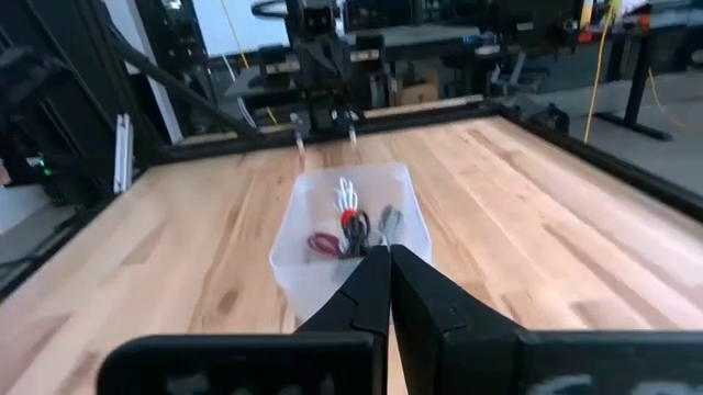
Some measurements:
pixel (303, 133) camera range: 28.3 inches
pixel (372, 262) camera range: 3.6 inches
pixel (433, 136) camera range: 26.8 inches
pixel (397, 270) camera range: 3.4 inches
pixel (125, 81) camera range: 24.9 inches
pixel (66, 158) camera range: 28.3 inches
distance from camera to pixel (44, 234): 89.6 inches
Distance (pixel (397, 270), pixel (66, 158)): 34.8 inches
